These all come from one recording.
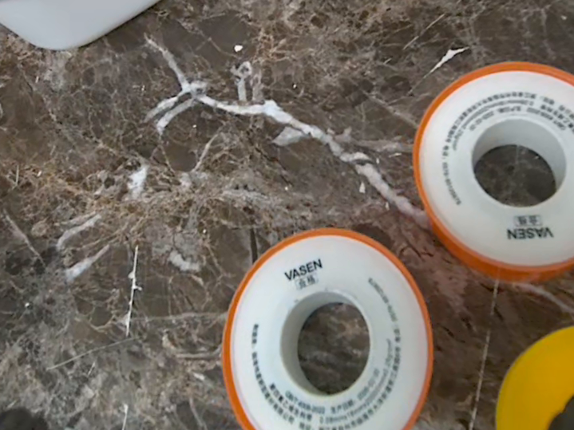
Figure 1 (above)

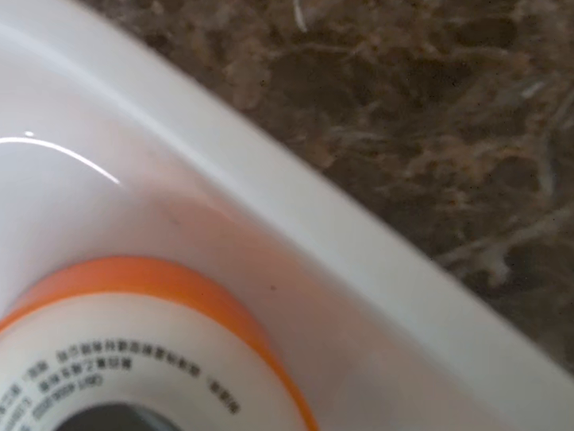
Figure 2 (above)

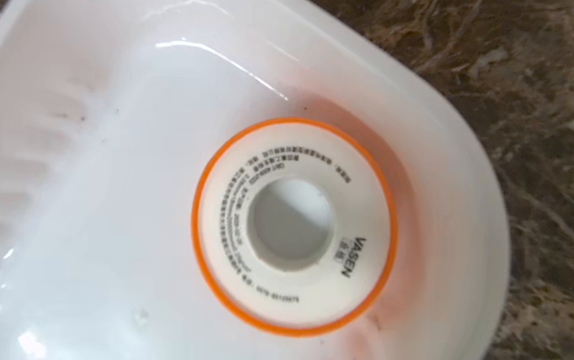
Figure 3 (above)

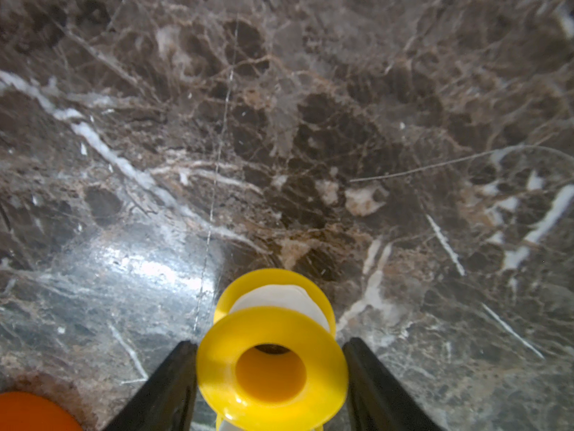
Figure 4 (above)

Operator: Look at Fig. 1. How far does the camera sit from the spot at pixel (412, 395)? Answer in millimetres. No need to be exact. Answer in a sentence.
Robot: From the lens, the spot at pixel (412, 395) is about 177 millimetres away.
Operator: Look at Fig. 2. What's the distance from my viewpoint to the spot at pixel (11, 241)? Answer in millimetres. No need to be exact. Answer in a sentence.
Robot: The estimated depth of the spot at pixel (11, 241) from the camera is 104 millimetres.
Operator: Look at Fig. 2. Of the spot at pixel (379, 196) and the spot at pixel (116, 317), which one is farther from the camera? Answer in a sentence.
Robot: When the spot at pixel (116, 317) and the spot at pixel (379, 196) are compared by camera distance, the farther is the spot at pixel (379, 196).
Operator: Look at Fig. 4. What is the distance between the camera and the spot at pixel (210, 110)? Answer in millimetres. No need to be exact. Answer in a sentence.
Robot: From where the picture was taken, the spot at pixel (210, 110) is about 91 millimetres away.
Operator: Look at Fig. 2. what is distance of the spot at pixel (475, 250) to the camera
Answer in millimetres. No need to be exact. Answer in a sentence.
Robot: The estimated depth of the spot at pixel (475, 250) from the camera is 128 millimetres.
